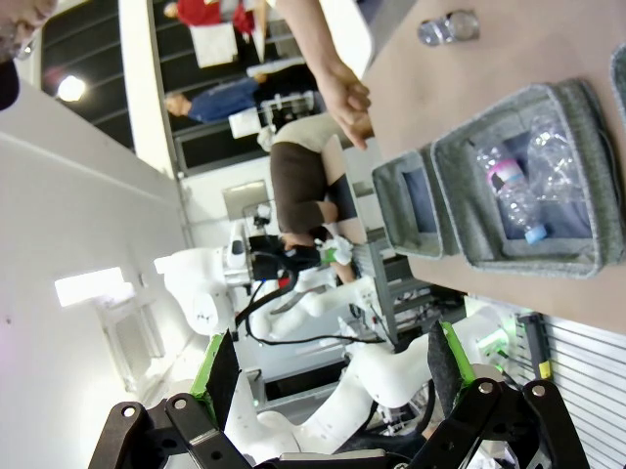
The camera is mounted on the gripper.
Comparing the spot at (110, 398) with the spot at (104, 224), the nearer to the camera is the spot at (110, 398).
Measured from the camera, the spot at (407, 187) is 0.88 m away.
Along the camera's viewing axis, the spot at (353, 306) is 2.14 m out.
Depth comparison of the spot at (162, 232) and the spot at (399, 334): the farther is the spot at (162, 232).
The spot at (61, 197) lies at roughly 2.22 m from the camera.
